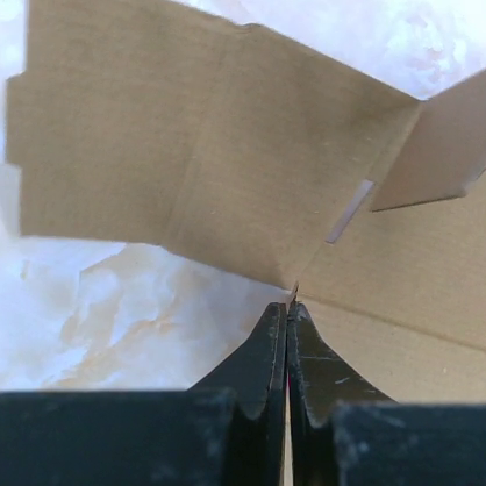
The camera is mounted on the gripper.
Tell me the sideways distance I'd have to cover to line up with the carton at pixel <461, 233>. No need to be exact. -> About 6 centimeters right.
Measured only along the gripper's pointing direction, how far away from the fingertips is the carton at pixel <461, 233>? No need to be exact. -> The carton at pixel <461, 233> is 3 centimeters ahead.
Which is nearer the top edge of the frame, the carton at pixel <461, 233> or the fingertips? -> The carton at pixel <461, 233> is closer to the top edge than the fingertips.
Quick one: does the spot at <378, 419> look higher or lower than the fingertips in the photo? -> The spot at <378, 419> is lower in the photo.
